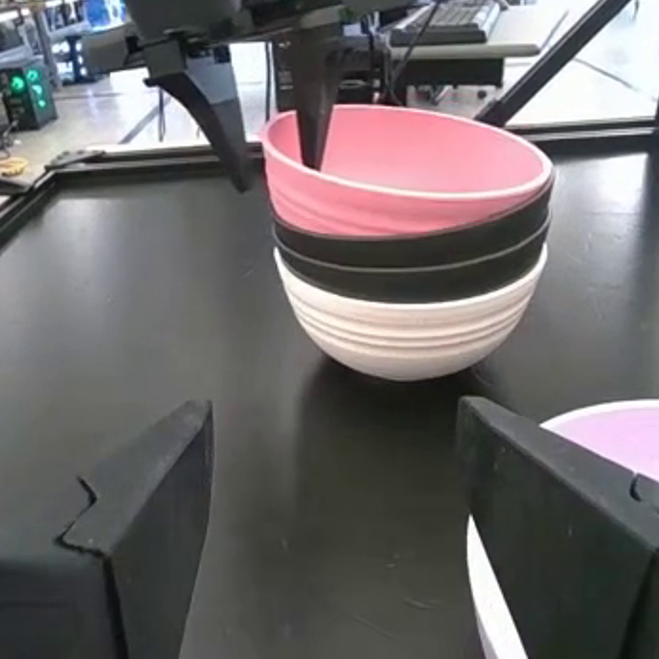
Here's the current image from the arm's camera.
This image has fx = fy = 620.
In the picture, is moving to the black top bowl at (x=460, y=280) from the centre a move away from or towards the left edge? away from
The black top bowl at (x=460, y=280) would fall on which page of a book spread, right or left, if the image is printed mirrored? left
